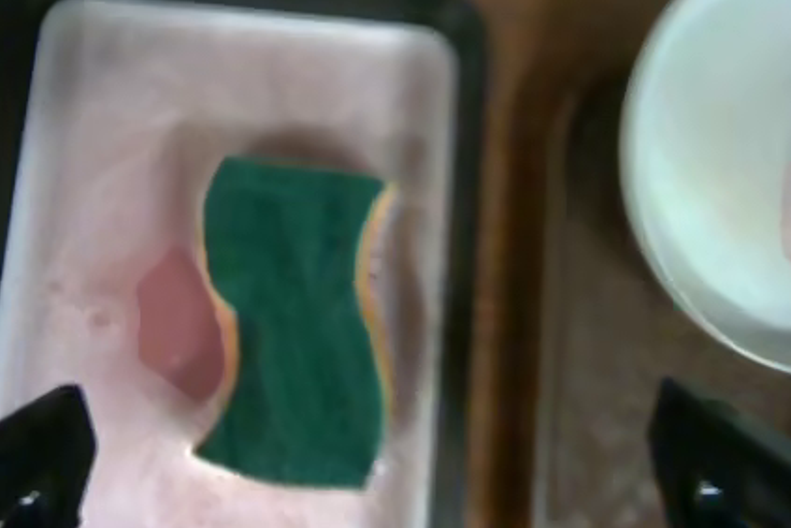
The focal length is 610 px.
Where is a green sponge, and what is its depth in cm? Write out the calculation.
Position in the image: (294, 321)
Edge pixels: (289, 483), (299, 167)
Span in pixels = sqrt((299 - 289)**2 + (483 - 167)**2) = 316 px
Real span ~ 11.3 cm
Distance from the camera = focal length * real span / span in pixels = 610 * 11.3 / 316 = 21.8 cm
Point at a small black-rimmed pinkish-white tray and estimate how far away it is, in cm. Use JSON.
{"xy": [0, 85], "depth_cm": 24.4}
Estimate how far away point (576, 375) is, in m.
0.257
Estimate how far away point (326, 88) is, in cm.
25.8
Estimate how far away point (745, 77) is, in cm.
26.2
